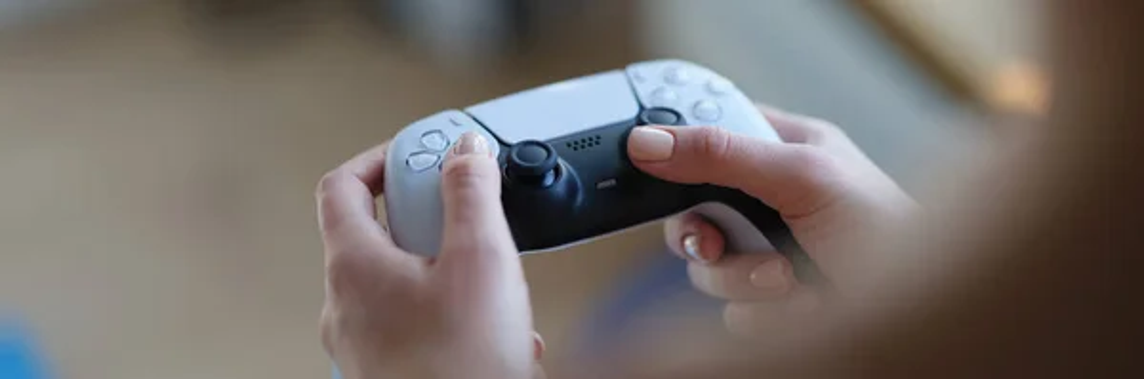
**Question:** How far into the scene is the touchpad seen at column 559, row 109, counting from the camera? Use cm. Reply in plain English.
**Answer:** Its depth is about 81.4 cm.

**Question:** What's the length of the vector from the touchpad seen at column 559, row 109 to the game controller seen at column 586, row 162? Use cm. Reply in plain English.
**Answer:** I get 3.5 cm.

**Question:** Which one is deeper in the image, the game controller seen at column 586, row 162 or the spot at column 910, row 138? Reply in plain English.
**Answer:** The spot at column 910, row 138 is the farther one.

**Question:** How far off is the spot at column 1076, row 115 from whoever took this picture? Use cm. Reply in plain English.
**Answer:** It's roughly 49.6 cm from the lens.

